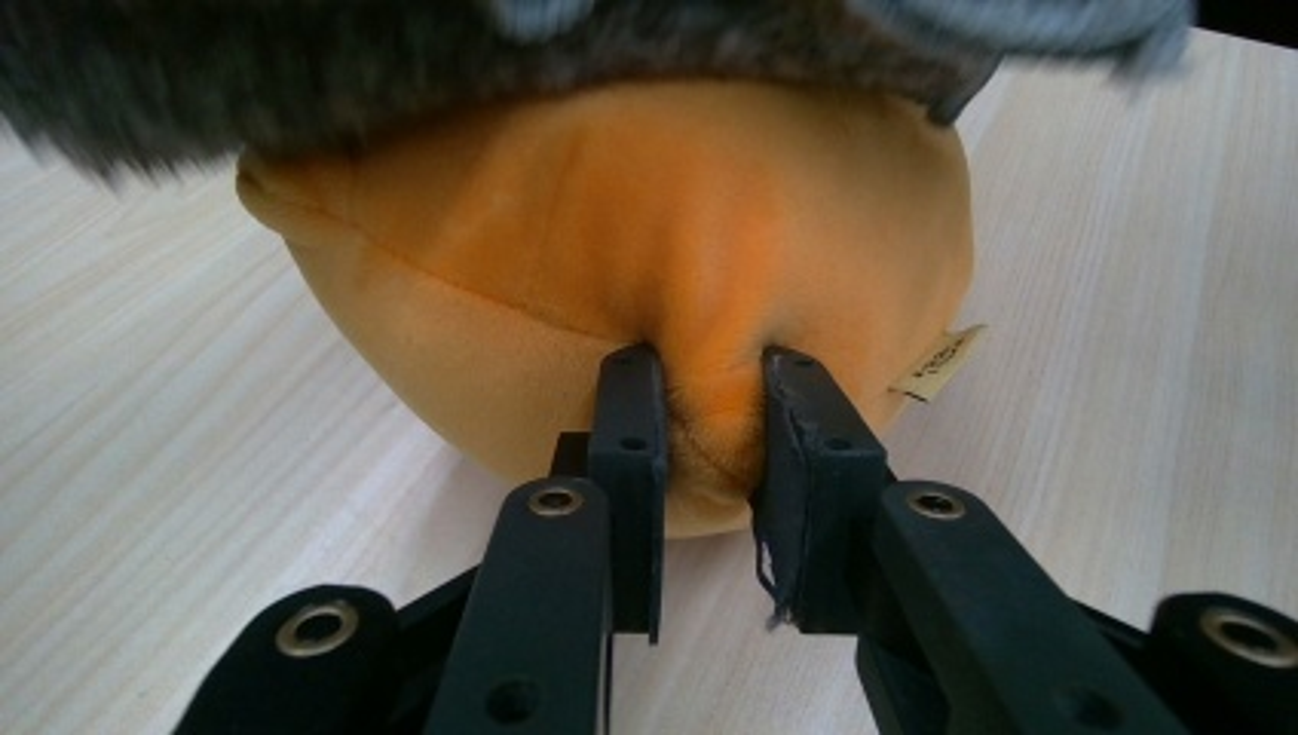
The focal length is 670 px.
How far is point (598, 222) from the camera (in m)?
0.086
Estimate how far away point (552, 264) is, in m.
0.089
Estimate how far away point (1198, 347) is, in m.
0.198
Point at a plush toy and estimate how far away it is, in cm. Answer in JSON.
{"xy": [561, 179], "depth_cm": 9.3}
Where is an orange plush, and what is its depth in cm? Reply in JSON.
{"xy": [714, 222], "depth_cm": 8.3}
